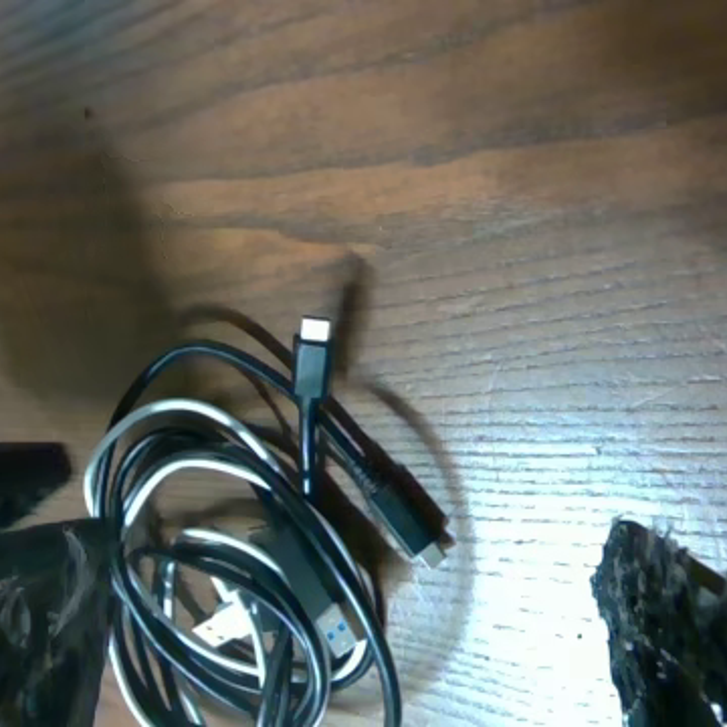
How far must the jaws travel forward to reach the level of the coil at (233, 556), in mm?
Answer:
Approximately 96 millimeters
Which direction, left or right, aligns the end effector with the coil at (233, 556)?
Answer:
Left
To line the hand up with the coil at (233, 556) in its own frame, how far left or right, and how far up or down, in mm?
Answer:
Left 34 millimeters, down 76 millimeters
